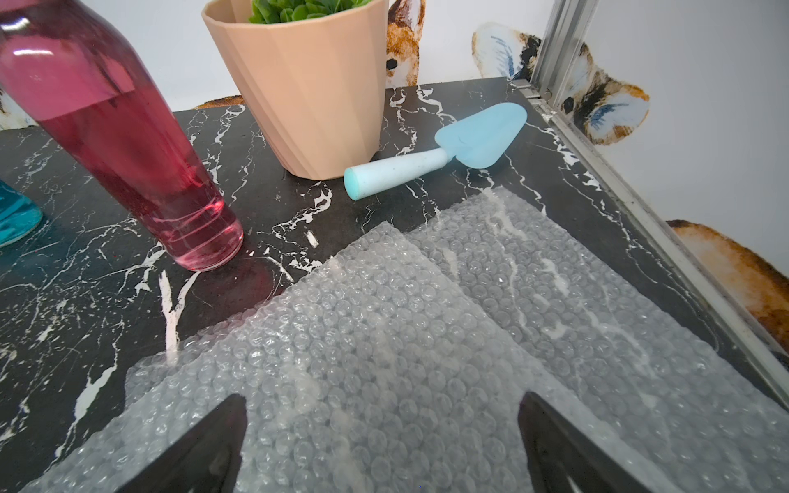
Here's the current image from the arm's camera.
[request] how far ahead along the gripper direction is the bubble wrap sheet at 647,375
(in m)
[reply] ~0.046 m
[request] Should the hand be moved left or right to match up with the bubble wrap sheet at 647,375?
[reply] right
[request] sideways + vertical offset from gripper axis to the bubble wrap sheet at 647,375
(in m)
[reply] 0.145 m right / 0.039 m down
